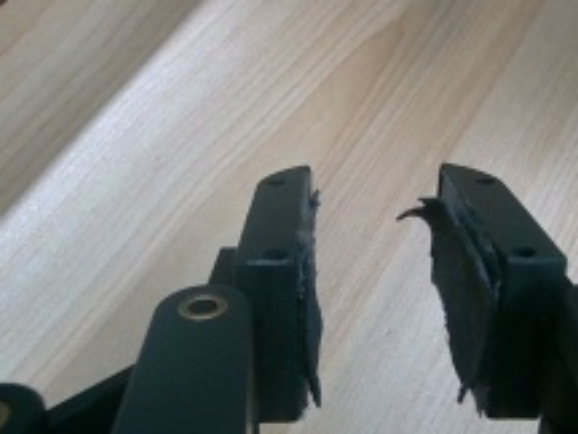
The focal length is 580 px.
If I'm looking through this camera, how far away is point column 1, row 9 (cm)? 17.8 cm.
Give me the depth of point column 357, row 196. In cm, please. 17.3 cm.
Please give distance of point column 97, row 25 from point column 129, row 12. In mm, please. 11 mm.
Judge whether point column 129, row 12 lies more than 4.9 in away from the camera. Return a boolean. True
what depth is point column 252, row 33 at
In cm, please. 18.8 cm.
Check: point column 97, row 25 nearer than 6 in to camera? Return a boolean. False
